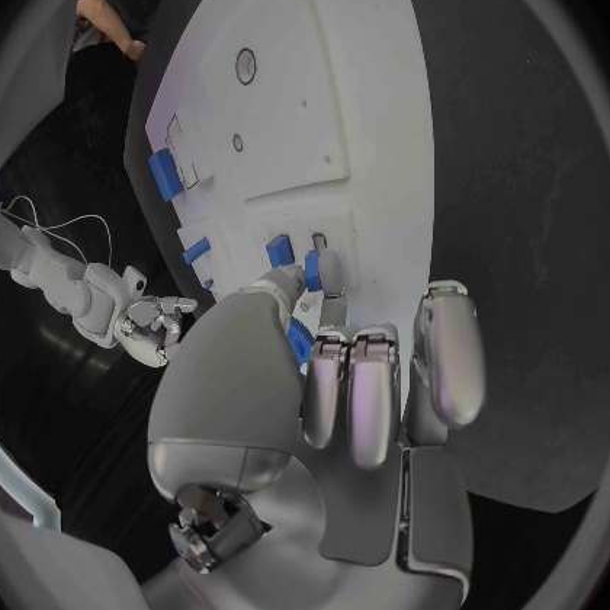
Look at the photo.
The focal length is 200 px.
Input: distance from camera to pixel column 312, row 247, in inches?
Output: The camera is 6.0 in from pixel column 312, row 247.
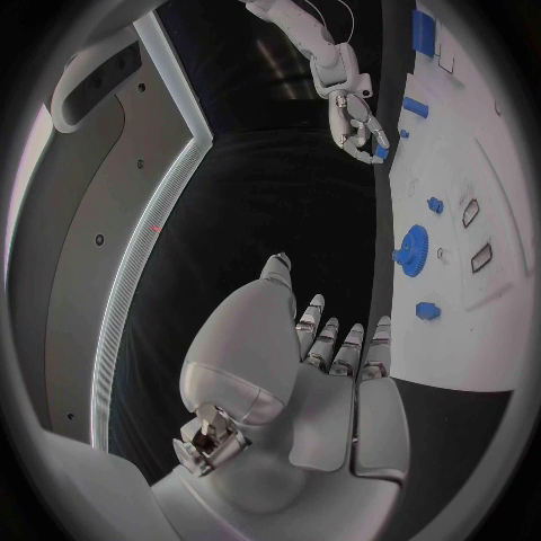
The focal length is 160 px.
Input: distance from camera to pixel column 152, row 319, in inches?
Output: The camera is 31.3 in from pixel column 152, row 319.
